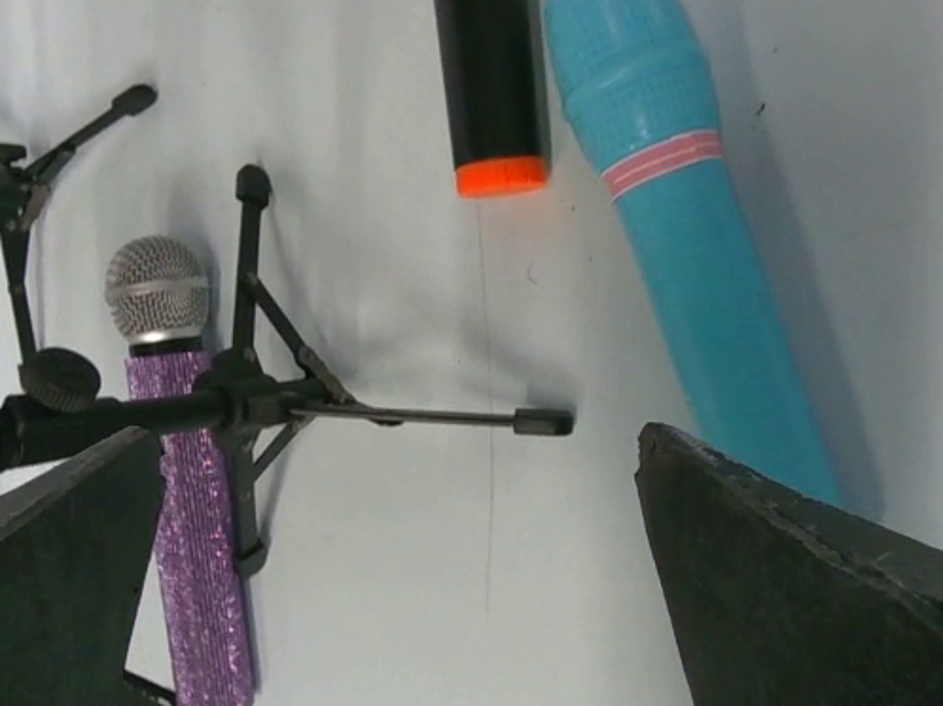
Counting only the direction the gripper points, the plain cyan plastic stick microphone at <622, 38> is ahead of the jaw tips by 5.5 inches.
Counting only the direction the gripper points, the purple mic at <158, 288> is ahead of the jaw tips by 7.4 inches.
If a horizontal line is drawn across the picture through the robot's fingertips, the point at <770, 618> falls below it.
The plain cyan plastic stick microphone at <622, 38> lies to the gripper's right.
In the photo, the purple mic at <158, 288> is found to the left of the gripper.
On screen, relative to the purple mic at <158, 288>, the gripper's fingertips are lower.
